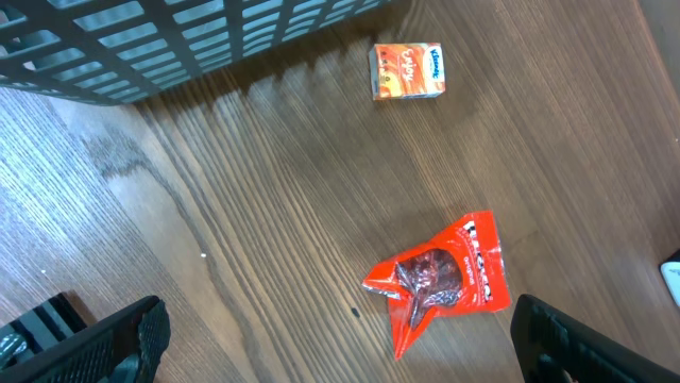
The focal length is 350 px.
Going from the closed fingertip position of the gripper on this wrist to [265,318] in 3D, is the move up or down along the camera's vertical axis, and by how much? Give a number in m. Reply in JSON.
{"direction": "down", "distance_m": 0.093}

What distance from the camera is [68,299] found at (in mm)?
308

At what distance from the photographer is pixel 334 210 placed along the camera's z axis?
0.360 meters

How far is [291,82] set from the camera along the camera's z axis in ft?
1.142

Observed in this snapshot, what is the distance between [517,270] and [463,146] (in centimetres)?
16.4

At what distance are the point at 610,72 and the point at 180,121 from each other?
51.7 centimetres

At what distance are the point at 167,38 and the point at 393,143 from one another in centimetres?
24.2

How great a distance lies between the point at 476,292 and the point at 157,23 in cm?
35.2

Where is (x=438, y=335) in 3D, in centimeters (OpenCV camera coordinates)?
(11.1, 16.2, 38.9)

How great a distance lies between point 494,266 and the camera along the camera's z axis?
37.6cm

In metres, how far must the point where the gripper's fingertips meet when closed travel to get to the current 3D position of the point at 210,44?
0.205

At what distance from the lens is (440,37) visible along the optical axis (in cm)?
38.4

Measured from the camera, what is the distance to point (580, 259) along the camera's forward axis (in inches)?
16.97

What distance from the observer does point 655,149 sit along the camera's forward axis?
455 mm

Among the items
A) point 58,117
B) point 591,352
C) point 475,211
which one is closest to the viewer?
point 591,352

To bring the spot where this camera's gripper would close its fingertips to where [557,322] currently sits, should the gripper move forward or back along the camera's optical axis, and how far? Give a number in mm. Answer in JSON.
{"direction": "back", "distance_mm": 19}

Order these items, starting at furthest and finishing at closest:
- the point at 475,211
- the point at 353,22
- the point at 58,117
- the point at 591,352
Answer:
the point at 475,211 > the point at 353,22 > the point at 58,117 > the point at 591,352

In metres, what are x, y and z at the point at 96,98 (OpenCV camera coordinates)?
(-0.172, -0.066, 0.240)

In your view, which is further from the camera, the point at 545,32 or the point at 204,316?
the point at 545,32

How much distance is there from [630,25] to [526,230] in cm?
30.5

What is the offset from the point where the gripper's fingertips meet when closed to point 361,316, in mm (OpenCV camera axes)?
(24, 99, 273)

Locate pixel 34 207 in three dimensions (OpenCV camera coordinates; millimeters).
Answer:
(-270, 14, 301)

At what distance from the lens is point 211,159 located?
333 millimetres

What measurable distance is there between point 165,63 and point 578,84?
18.19 inches

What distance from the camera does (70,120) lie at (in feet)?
1.003

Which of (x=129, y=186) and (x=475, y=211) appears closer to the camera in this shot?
(x=129, y=186)

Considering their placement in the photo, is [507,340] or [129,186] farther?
[507,340]
